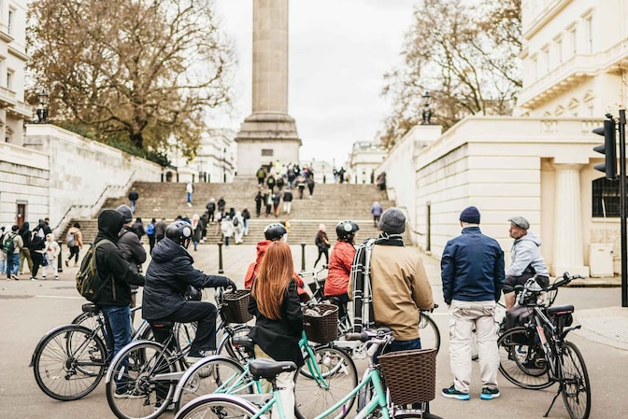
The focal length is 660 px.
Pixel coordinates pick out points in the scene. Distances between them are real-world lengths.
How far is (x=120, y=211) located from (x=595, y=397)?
566 centimetres

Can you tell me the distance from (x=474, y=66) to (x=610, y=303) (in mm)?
35962

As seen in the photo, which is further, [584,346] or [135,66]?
[135,66]

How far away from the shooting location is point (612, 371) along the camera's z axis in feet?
27.3

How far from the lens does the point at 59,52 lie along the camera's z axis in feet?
143

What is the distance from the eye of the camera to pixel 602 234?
859 inches

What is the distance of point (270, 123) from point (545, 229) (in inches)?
1016

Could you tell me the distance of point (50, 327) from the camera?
1118cm

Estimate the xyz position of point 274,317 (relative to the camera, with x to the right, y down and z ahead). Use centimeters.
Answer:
(-31, 84, 514)

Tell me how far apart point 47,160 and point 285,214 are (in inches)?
489

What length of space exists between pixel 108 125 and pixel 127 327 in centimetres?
4282

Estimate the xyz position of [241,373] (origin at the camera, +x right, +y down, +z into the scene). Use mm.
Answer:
(-600, 1362, 5486)

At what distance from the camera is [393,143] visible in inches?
1999

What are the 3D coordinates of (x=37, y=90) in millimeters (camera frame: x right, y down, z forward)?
(-19472, -8368, 46156)

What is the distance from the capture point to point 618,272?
2153cm

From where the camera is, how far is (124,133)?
51211 millimetres

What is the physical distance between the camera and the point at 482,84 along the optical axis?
49.3m

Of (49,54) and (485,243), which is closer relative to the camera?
(485,243)

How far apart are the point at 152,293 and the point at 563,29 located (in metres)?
35.3

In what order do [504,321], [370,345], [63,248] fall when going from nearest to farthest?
1. [370,345]
2. [504,321]
3. [63,248]

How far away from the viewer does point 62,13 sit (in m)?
43.8

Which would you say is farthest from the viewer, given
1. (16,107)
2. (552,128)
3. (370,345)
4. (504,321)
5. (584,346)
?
(16,107)

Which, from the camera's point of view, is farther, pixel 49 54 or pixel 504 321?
pixel 49 54
